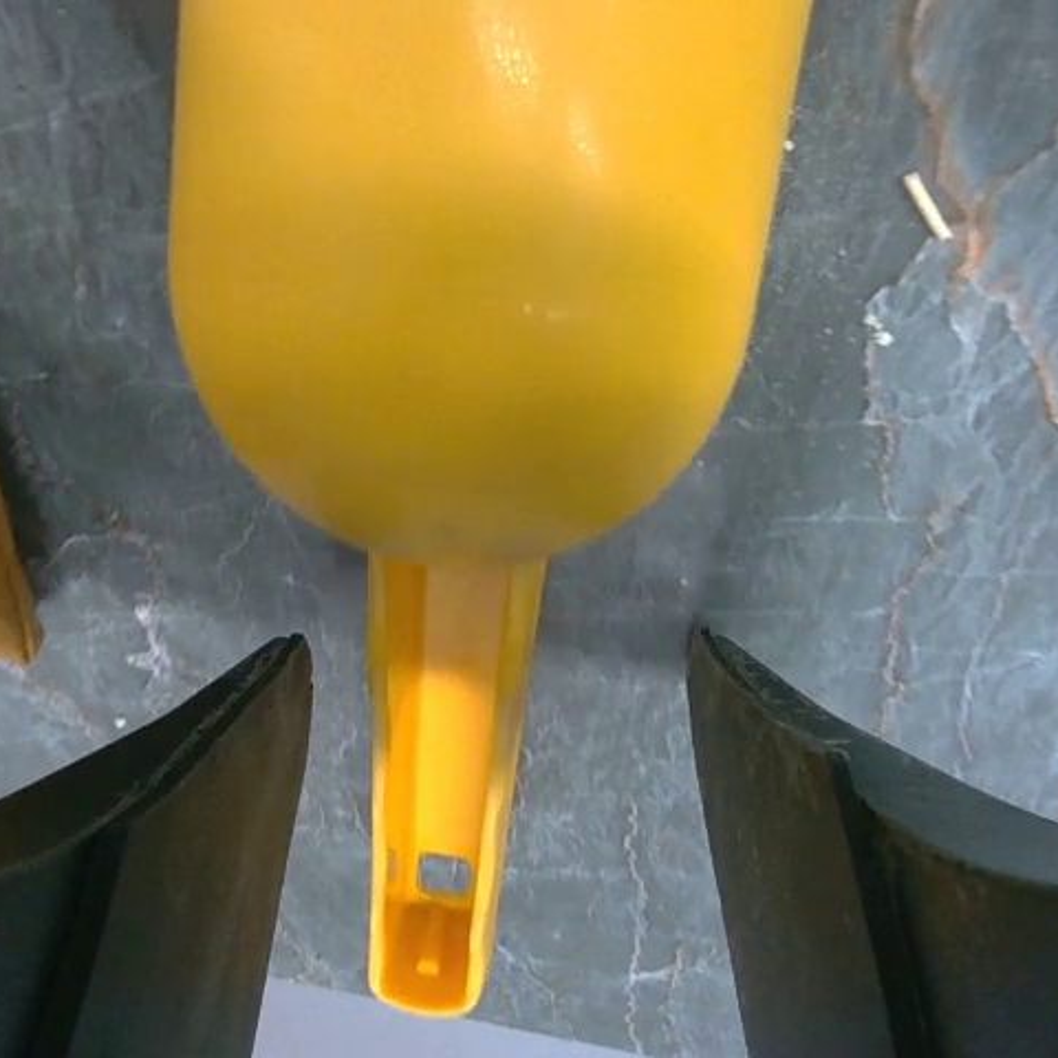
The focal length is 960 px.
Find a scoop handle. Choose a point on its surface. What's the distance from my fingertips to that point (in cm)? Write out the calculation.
Where the fingertips would meet: pixel (502, 651), depth ≈ 14.9 cm
Scoop handle: pixel (448, 607), depth ≈ 12.7 cm
Ahead = object depth − fingertip depth = 12.7 − 14.9 = -2.2 cm
Right of the fingertips ≈ -0.7 cm
Down from the fingertips ≈ -0.9 cm
Distance = √(ahead² + right² + down²) = √((-2.2)² + (-0.7)² + (-0.9)²) = 2.5 cm
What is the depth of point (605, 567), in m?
0.147
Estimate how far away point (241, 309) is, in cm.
8.5
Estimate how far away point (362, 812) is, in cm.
20.2
